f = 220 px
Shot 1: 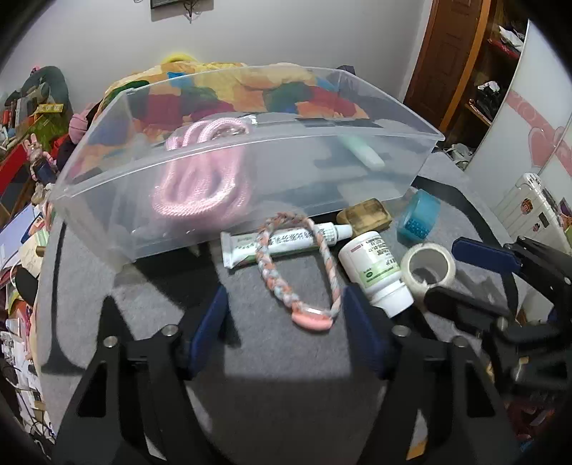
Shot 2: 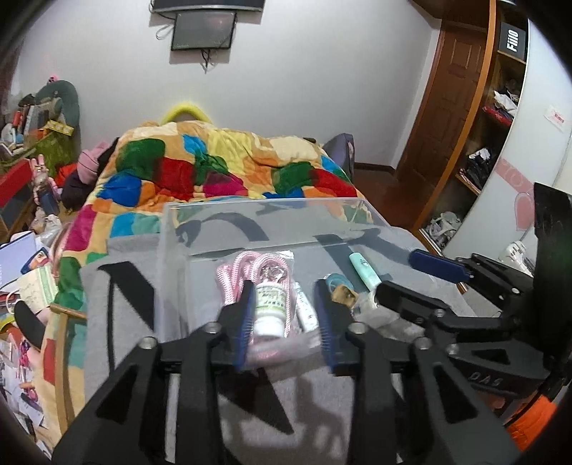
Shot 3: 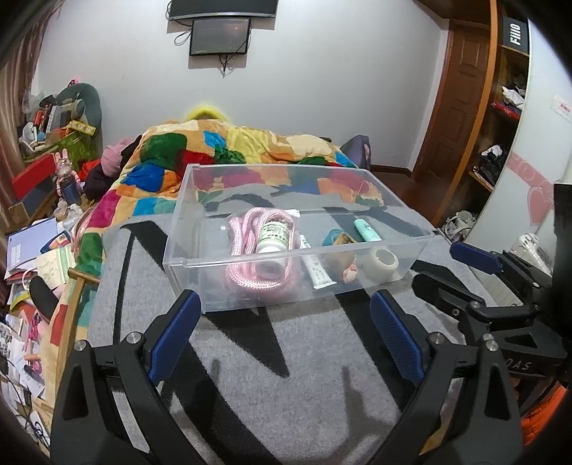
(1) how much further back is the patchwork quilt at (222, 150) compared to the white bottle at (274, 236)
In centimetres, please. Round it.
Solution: 53 cm
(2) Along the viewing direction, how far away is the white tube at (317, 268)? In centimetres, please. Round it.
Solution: 17 cm
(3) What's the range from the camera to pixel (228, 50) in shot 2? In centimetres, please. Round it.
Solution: 108 cm
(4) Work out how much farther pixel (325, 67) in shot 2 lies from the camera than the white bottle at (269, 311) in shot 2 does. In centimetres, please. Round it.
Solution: 119 cm
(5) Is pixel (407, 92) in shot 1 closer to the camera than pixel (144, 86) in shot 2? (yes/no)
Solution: no
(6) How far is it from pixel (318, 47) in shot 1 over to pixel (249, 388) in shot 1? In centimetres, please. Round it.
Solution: 197 cm
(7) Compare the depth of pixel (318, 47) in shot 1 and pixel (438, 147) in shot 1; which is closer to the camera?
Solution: pixel (438, 147) in shot 1
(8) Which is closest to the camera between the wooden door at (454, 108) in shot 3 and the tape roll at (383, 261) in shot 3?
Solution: the tape roll
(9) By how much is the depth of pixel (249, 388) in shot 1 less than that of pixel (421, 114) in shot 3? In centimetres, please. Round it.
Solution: 173 cm
